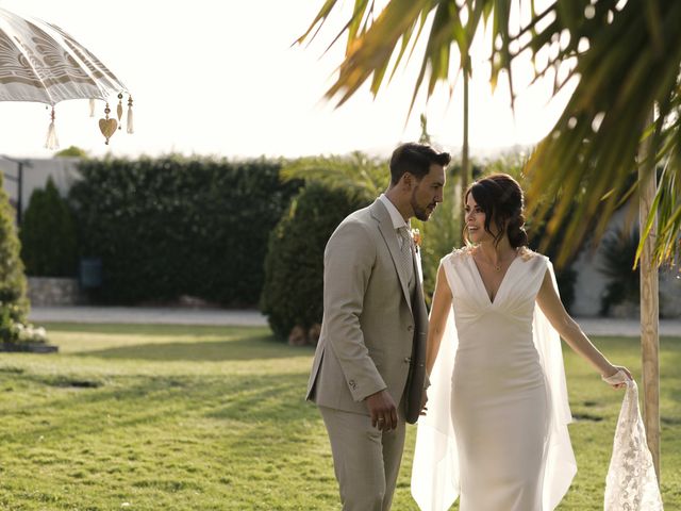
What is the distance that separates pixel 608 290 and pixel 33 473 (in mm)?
15522

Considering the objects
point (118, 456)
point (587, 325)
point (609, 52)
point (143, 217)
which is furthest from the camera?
point (143, 217)

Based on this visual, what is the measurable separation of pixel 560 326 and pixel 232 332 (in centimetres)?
1231

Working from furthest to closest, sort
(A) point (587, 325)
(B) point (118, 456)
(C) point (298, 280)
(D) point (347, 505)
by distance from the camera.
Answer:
1. (A) point (587, 325)
2. (C) point (298, 280)
3. (B) point (118, 456)
4. (D) point (347, 505)

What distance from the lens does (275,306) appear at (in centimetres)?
1488

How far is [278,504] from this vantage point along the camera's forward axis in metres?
6.22

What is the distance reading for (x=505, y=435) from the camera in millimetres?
4434

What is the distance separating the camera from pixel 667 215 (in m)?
3.85

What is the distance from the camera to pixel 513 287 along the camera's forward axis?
4473 mm

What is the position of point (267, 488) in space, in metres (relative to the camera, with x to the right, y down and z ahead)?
(-0.45, 1.42, 6.59)

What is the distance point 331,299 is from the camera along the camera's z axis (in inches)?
148

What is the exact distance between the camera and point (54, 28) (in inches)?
244

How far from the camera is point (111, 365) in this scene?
11289mm

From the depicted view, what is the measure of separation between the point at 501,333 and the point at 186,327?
13.5 m

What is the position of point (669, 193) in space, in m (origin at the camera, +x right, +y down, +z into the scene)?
(1.18, -0.22, 3.87)

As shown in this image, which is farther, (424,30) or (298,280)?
(298,280)

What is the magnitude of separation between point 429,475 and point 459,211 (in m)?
8.20

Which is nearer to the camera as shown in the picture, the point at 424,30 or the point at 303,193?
the point at 424,30

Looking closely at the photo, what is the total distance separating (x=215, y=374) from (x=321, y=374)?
7.06m

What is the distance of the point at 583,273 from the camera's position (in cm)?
2080

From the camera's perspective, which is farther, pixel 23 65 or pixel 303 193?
pixel 303 193

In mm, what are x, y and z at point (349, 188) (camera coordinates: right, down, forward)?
(118, -866, 14023)

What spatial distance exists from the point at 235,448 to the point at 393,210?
4041 mm
